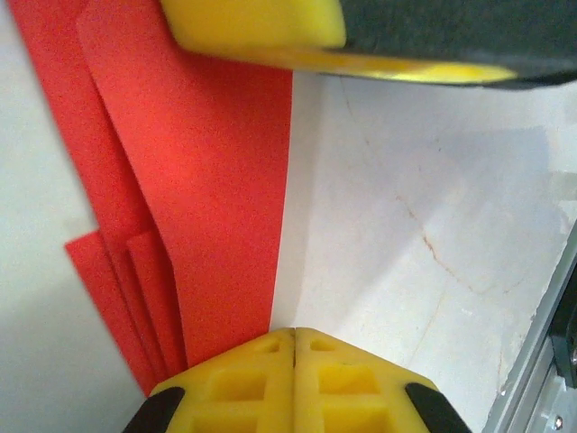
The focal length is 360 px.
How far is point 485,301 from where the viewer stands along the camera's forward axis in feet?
0.58

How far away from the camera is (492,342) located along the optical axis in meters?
0.18

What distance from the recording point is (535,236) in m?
0.21

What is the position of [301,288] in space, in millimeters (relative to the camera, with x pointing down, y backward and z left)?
(20, -99, -3)

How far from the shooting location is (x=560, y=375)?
0.27m

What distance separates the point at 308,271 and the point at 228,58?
59mm

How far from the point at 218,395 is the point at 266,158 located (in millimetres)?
52

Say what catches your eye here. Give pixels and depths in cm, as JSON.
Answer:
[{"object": "red paper", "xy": [207, 180], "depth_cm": 7.5}]

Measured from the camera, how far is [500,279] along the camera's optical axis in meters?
0.19

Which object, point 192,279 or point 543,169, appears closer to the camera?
point 192,279

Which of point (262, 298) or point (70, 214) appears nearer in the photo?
point (70, 214)

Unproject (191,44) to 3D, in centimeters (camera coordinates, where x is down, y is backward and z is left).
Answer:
(-3.1, -6.4, 1.8)

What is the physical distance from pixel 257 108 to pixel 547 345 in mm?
278

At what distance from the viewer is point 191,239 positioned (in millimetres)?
74

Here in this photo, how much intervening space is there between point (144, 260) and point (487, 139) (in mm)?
158

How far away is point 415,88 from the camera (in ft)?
0.41

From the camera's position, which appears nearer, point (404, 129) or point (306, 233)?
point (306, 233)

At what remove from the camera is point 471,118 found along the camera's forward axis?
5.98 inches
